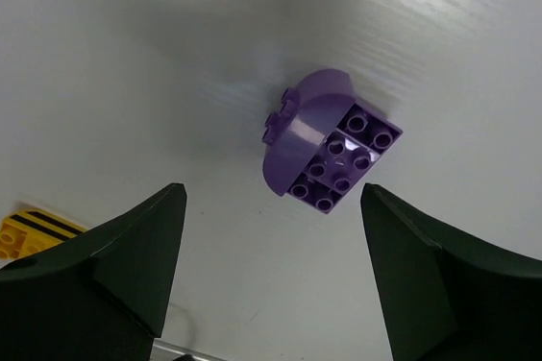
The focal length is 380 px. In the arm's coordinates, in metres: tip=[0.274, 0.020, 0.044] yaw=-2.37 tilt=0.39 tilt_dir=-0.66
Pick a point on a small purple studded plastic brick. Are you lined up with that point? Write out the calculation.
Small purple studded plastic brick: pixel (325, 137)
Spot straight below the gripper: (277, 151)
Gap right in the picture ≈ 0.022 m
Gap up in the picture ≈ 0.008 m
Picture right, in the arm's axes = (cos(yaw), sin(yaw)) = (cos(-2.37), sin(-2.37)) = (-0.717, -0.697)
Picture up, in the arm's axes = (-sin(yaw), cos(yaw)) = (0.697, -0.717)
Move = gap right · picture right + gap up · picture up = 0.022 · (-0.717, -0.697) + 0.008 · (0.697, -0.717) = (-0.010, -0.021) m
New position = tip + move = (0.274, 0.020) + (-0.010, -0.021) = (0.264, -0.001) m
Distance to move = √((-0.010)² + (-0.021)²) = 0.023 m
Lined up (within 0.02 m)? 0.023 ≥ 0.02, so no
